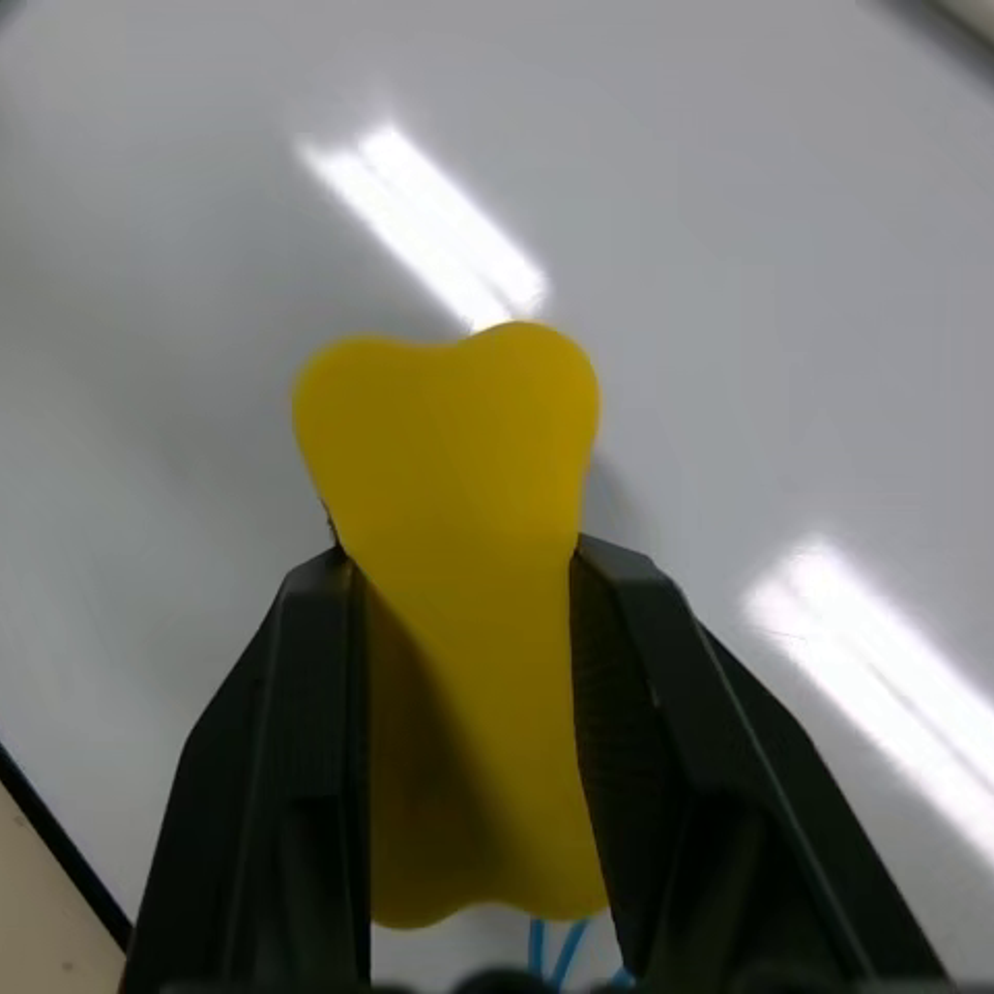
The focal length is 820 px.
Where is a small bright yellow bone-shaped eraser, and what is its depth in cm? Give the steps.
Position in the image: (444, 450)
Edge pixels: (442, 346), (473, 902)
Size in pixels = √((473 − 442)² + (902 − 346)²) = 557 px
Real size ≈ 6.4 cm
Depth = focal length × real size ÷ size in pixels = 820 × 6.4 ÷ 557 = 9.4 cm
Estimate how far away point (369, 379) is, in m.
0.094
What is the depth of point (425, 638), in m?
0.091
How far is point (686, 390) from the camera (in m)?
0.129
